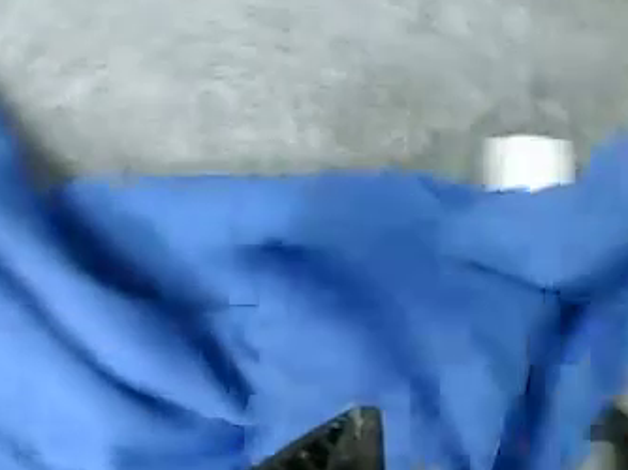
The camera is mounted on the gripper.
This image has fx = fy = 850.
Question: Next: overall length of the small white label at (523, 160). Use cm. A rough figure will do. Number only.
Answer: 3

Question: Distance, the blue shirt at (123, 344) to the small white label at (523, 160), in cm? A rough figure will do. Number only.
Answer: 14

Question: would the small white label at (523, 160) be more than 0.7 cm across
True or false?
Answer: True.

